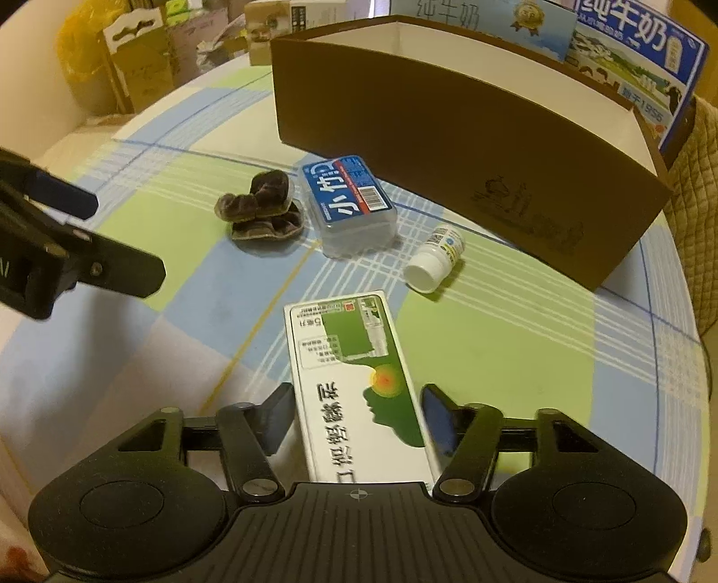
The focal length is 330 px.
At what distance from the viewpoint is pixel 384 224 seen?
0.739 feet

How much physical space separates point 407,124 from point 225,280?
6.99 inches

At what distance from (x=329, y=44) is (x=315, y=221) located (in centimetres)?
14.8

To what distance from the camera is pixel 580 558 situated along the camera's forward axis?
3.3 cm

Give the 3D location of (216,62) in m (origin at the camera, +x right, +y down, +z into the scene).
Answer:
(-0.491, -0.862, 0.850)

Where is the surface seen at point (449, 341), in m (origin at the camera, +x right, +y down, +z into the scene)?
(0.057, 0.020, 0.204)

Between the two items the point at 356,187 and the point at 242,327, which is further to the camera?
the point at 356,187

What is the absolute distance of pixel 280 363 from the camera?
191 mm

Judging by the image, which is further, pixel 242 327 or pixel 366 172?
pixel 366 172

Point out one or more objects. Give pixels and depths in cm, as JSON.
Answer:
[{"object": "green-and-white carton", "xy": [359, 386], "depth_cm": 13.2}, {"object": "brown box", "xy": [449, 135], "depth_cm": 21.4}]

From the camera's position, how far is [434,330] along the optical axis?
0.682ft

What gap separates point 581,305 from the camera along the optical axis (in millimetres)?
223

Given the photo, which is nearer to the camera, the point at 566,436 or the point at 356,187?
the point at 566,436

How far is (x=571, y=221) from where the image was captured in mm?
202

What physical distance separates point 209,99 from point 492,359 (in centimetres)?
50.5

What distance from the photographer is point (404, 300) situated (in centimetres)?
21.9

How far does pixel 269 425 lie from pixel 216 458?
66mm

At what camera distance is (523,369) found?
0.194 metres
